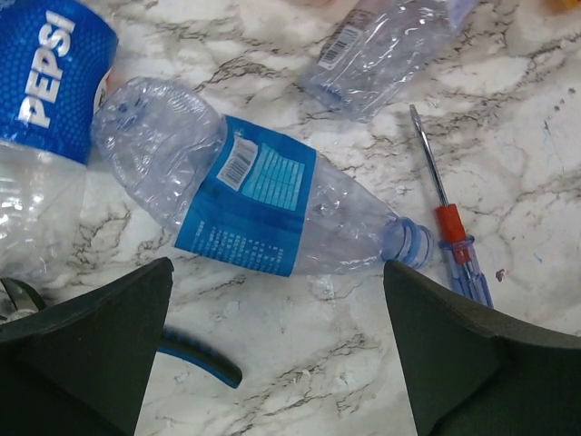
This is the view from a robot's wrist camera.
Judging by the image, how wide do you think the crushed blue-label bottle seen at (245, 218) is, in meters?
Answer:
about 0.059 meters
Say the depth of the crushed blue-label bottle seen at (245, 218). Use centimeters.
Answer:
about 19.3 centimeters
